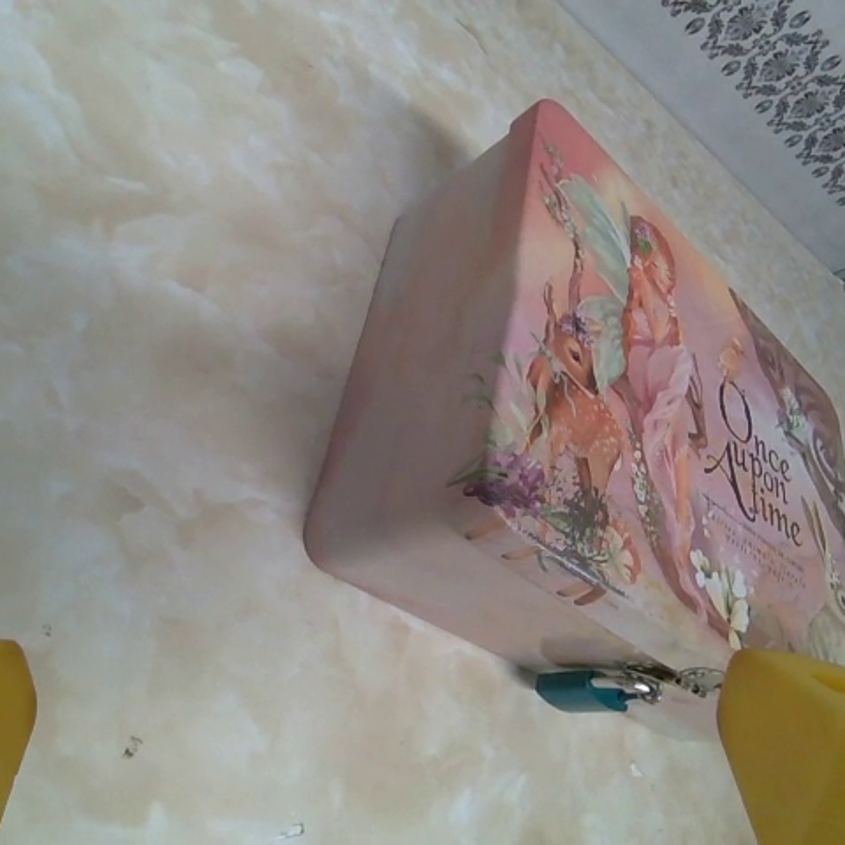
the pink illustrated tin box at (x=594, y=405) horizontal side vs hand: right
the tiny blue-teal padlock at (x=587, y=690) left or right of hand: right
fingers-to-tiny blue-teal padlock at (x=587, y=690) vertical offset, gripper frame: 12.3 centimeters down
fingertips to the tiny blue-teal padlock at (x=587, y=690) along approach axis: 11.4 centimeters
